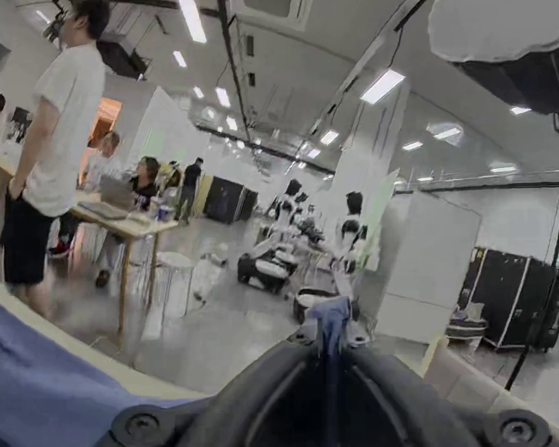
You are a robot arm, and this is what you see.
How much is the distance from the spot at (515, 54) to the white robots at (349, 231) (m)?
2.274 m.

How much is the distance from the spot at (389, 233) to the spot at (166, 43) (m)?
7.846 m.

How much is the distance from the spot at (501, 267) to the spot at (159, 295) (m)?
4.407 m.

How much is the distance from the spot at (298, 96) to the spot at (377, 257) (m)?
6.107 m.

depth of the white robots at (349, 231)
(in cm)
257.1 cm.

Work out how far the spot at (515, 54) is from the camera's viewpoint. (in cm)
36.1 cm.

